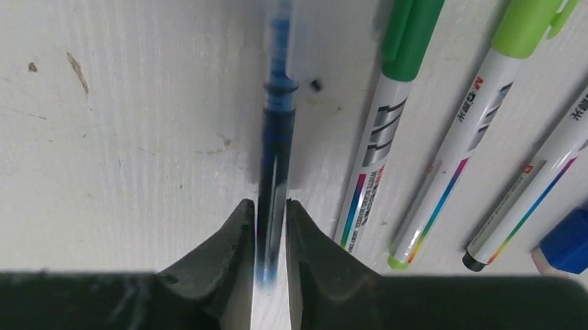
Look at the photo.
hand lateral shift for the blue cap:
right 11.5 cm
